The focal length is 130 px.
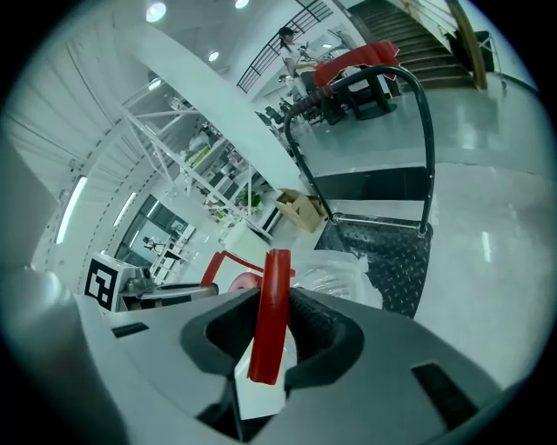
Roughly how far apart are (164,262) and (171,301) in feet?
19.522

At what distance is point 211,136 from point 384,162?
4.754ft

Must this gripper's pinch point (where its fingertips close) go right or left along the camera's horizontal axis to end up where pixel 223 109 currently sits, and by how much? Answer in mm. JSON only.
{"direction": "left", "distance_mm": 393}

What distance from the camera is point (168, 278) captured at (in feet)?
12.866

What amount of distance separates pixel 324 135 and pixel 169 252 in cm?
492.3

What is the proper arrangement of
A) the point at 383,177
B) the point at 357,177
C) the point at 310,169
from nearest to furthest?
the point at 383,177, the point at 357,177, the point at 310,169

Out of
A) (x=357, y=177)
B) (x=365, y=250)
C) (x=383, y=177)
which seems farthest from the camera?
(x=365, y=250)

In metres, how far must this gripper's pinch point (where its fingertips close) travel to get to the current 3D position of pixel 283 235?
1.229

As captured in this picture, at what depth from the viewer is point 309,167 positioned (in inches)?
49.53

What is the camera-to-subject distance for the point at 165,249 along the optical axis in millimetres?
3075

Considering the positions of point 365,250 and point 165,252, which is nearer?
point 365,250

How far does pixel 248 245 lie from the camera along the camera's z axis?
119.7 centimetres

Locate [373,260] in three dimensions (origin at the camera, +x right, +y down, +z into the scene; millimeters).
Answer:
(461, 165, 521)

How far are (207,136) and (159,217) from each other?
5460mm

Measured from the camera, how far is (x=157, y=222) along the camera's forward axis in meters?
4.440

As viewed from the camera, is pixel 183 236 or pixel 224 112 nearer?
pixel 224 112

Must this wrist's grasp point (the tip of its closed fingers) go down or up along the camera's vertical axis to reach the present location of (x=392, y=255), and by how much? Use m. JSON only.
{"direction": "down", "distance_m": 0.086}

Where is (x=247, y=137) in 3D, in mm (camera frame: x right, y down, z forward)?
(-225, -711, 936)

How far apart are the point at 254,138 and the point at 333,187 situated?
0.798 metres

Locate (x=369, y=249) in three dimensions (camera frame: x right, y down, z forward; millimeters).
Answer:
(465, 118, 562)

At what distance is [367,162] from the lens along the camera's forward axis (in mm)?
753

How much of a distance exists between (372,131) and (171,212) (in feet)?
21.423

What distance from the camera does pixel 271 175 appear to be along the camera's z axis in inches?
45.71

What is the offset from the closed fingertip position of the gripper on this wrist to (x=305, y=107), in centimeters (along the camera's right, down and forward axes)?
(10.9, -45.8, 24.8)

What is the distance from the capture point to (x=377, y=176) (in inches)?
14.83

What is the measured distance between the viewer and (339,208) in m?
1.032
